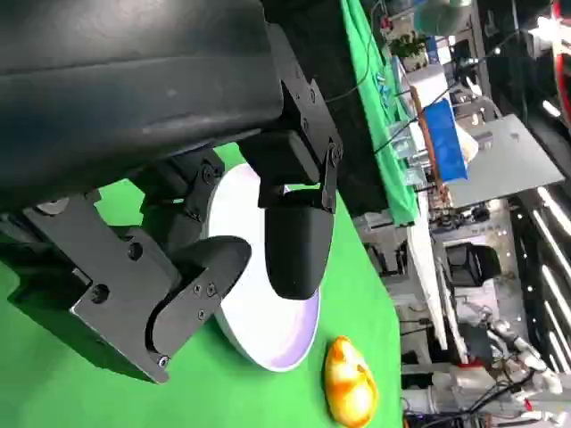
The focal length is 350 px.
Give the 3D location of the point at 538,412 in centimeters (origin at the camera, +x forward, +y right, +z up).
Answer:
(173.9, 124.1, -99.1)

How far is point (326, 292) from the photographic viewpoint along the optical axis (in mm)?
508

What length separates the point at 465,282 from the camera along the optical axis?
115.59 inches

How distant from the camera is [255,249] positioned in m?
0.35

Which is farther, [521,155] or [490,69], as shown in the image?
[490,69]

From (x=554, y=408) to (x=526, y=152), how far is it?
1313 mm

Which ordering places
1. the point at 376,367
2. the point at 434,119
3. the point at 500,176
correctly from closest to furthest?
the point at 376,367 → the point at 434,119 → the point at 500,176

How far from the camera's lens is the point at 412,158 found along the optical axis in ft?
3.39

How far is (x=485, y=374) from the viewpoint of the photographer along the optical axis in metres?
2.07

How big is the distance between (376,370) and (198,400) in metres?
0.47

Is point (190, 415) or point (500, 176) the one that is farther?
point (500, 176)

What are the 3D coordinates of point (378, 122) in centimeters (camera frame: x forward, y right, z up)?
(90.4, 22.7, 24.0)

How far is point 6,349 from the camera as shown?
0.15 meters

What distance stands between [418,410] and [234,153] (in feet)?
7.80

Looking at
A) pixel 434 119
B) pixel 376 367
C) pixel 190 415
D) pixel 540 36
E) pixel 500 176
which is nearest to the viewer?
pixel 190 415

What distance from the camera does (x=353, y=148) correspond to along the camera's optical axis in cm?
95.1

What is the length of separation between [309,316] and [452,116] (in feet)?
2.64

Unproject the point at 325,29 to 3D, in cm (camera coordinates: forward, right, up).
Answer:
(75.4, 7.5, 40.2)

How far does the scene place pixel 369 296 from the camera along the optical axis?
0.72 metres

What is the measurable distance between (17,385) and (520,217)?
15.489ft

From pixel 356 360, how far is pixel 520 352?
188.2 cm

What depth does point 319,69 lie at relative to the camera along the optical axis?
32.20 inches
